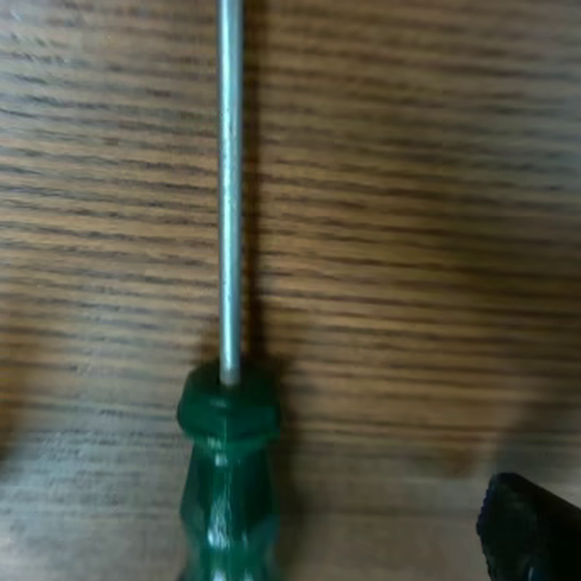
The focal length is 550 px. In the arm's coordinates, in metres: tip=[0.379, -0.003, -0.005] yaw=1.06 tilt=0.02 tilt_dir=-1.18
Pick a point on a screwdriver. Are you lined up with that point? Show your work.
Screwdriver: pixel (228, 407)
Where the gripper would land: (223, 499)
Offset right in the picture ≈ 0.001 m
Offset up in the picture ≈ 0.026 m
Picture right, in the arm's axes = (cos(yaw), sin(yaw)) = (cos(1.06), sin(1.06)) = (0.489, 0.872)
Picture up, in the arm's axes = (-sin(yaw), cos(yaw)) = (-0.872, 0.489)
Move = offset right · picture right + offset up · picture up = 0.001 · (0.489, 0.872) + 0.026 · (-0.872, 0.489) = (-0.022, 0.014) m
New position = tip + move = (0.379, -0.003) + (-0.022, 0.014) = (0.357, 0.011) m
Length of the move = √((-0.022)² + 0.014²) = 0.026 m
Lined up (within 0.02 m)? 0.026 ≥ 0.02, so no
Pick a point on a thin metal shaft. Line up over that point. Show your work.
Thin metal shaft: pixel (232, 284)
Where the gripper would land: (223, 499)
Offset right in the picture ≈ 0.001 m
Offset up in the picture ≈ 0.041 m
Picture right, in the arm's axes = (cos(yaw), sin(yaw)) = (cos(1.06), sin(1.06)) = (0.489, 0.872)
Picture up, in the arm's axes = (-sin(yaw), cos(yaw)) = (-0.872, 0.489)
Move = offset right · picture right + offset up · picture up = 0.001 · (0.489, 0.872) + 0.041 · (-0.872, 0.489) = (-0.035, 0.021) m
New position = tip + move = (0.379, -0.003) + (-0.035, 0.021) = (0.344, 0.018) m
Length of the move = √((-0.035)² + 0.021²) = 0.041 m
Lined up before the move (within 0.02 m)? 0.041 ≥ 0.02, so no
